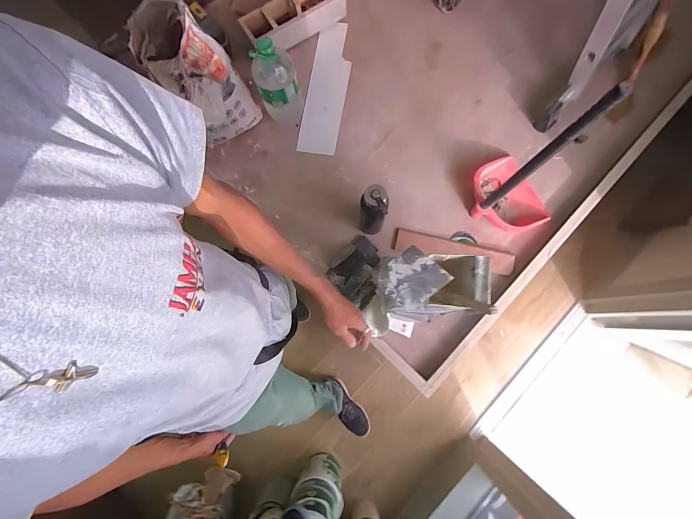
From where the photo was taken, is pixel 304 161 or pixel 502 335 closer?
pixel 304 161

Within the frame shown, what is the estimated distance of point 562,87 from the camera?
1.067m

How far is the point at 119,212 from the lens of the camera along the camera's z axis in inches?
7.74

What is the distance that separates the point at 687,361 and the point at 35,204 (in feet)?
6.554

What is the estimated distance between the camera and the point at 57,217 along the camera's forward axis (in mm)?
165

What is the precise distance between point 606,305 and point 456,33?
1.311m

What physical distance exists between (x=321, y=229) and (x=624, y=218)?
1462mm

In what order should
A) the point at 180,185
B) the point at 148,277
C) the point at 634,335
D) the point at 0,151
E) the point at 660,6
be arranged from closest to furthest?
the point at 0,151
the point at 148,277
the point at 180,185
the point at 660,6
the point at 634,335

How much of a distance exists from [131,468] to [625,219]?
1.984 meters

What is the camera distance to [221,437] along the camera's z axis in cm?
66.7

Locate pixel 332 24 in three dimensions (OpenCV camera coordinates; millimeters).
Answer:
(-54, -950, 1215)

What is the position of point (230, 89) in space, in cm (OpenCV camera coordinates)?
(-38.1, -55.9, 98.9)

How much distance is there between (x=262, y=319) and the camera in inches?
17.19

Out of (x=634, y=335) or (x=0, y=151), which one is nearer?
(x=0, y=151)

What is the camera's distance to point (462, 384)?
1.249 metres

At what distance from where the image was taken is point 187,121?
0.984 ft

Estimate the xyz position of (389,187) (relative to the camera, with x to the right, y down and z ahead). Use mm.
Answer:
(161, -268, 1116)

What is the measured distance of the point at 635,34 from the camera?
1095 mm

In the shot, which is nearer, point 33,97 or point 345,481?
point 33,97

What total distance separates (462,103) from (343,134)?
0.484 metres

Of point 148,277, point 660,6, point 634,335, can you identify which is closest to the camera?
point 148,277

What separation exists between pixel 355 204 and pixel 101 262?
0.950 metres

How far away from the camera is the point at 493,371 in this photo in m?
1.306
